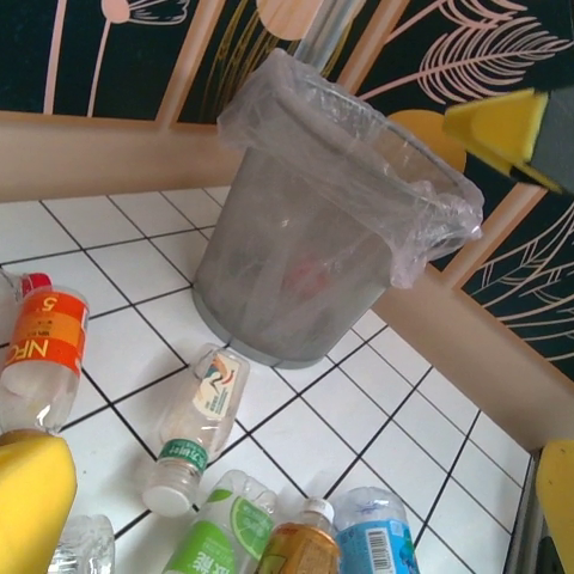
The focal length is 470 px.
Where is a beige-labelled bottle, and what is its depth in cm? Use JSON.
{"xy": [199, 421], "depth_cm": 40.8}
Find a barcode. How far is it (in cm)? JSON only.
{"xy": [377, 537], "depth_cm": 39.6}
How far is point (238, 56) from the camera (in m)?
0.717
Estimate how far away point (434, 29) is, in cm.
73.2
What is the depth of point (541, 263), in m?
0.732
